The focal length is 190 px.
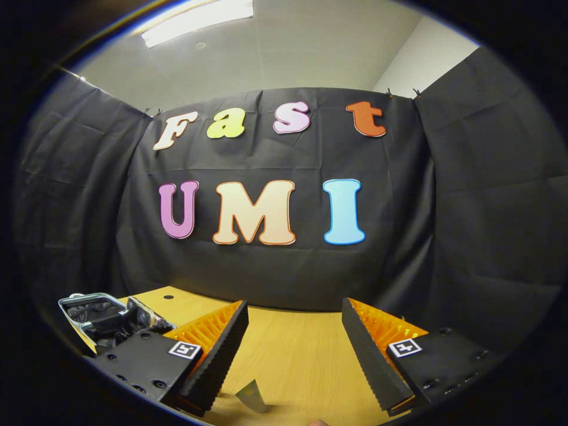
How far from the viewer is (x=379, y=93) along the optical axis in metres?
0.859

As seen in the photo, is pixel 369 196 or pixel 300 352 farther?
pixel 369 196

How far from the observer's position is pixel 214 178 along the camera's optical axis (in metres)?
0.858

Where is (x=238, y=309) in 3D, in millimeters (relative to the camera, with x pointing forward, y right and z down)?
(135, -39, 90)

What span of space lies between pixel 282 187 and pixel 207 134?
59.5cm

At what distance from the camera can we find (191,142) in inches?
36.82

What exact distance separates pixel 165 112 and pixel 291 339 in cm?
178.6

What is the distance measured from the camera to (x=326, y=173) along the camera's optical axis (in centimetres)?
80.9

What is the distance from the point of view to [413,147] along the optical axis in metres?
0.773

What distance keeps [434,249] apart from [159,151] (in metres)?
1.682

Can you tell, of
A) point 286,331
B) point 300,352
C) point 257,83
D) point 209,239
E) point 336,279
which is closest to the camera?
point 300,352

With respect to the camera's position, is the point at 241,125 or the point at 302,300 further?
the point at 241,125

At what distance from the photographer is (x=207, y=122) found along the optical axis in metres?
0.957

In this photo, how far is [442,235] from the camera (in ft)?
2.154

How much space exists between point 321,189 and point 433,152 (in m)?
0.686

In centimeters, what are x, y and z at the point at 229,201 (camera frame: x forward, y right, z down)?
(82.5, -24.3, -5.9)

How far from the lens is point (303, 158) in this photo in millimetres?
835

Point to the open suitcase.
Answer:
(104, 319)
